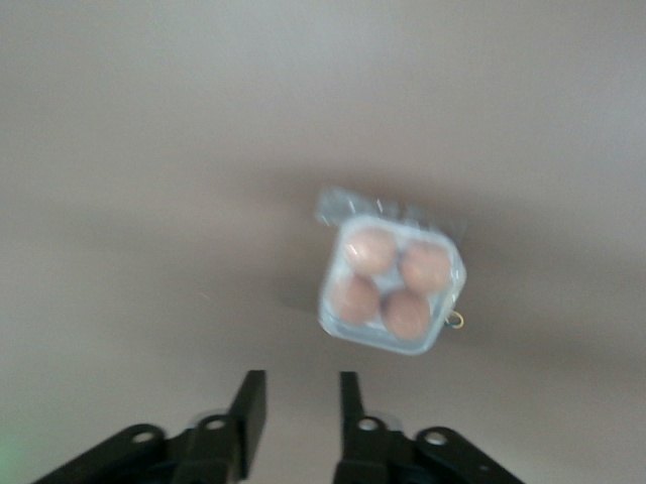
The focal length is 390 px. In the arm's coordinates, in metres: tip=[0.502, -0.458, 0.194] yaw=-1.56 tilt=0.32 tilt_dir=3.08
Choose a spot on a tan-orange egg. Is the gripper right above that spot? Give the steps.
Tan-orange egg: pixel (355, 294)
Spot straight below the gripper: (319, 225)
Gap right in the image ~ 0.032 m
Gap up in the image ~ -0.046 m
Image right, in the arm's axes = (cos(yaw), sin(yaw)) = (cos(-1.56), sin(-1.56)) = (0.011, -1.000)
Image up, in the arm's axes = (-sin(yaw), cos(yaw)) = (1.000, 0.011)
Move = gap right * image right + gap up * image up = 0.032 * (0.011, -1.000) + (-0.046) * (1.000, 0.011) = (-0.046, -0.033) m
Target = tip + move = (0.502, -0.458) + (-0.046, -0.033) = (0.456, -0.491) m
Length of the move = sqrt((-0.046)**2 + (-0.033)**2) = 0.057 m
Lined up (within 0.02 m)? 0.057 >= 0.02, so no
